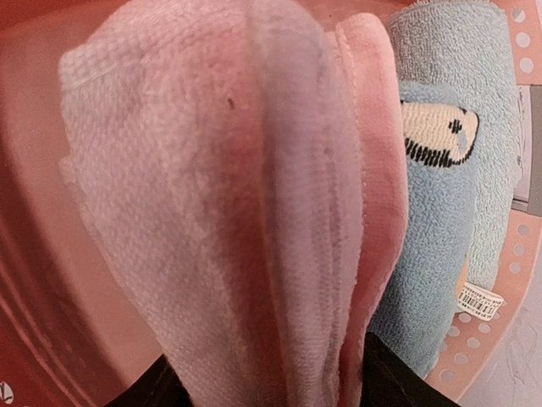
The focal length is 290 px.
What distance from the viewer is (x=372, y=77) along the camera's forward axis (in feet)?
0.229

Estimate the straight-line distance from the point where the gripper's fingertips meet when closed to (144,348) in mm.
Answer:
59

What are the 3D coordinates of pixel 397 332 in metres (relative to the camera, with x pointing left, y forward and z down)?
(-0.047, 0.094, 0.049)

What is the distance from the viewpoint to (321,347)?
6.2 cm

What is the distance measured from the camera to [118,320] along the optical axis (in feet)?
0.322

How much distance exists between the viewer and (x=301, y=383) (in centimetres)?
6.2

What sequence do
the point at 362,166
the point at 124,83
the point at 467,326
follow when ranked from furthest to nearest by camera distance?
the point at 467,326 > the point at 362,166 > the point at 124,83

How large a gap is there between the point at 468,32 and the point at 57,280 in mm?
191

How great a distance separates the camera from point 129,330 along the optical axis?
10.1cm

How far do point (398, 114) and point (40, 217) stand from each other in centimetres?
11.8

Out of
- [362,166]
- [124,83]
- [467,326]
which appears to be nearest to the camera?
[124,83]

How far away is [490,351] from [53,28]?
0.255 metres

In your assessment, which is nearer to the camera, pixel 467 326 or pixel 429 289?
pixel 429 289

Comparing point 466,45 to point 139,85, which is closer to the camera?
point 139,85

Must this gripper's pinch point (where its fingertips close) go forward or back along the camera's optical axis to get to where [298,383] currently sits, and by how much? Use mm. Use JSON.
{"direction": "back", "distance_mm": 31}

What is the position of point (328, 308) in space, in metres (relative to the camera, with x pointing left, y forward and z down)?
(-0.013, 0.062, 0.024)

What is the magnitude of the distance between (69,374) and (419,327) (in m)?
0.149

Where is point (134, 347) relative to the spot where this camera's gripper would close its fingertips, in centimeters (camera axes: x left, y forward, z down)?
(6.0, 1.0, 1.0)

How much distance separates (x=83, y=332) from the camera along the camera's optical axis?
3.59 inches

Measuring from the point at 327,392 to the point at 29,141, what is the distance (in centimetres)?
12.2

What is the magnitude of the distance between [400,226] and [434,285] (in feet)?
0.119

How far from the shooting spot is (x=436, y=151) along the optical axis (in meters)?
0.077

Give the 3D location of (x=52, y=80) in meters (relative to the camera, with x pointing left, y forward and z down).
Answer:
(0.073, 0.071, -0.040)

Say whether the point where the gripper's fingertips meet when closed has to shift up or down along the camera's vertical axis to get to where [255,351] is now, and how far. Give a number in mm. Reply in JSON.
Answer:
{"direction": "up", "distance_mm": 18}

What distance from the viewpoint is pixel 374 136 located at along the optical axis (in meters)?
0.072

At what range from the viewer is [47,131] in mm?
74

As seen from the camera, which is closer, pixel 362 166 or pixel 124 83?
pixel 124 83
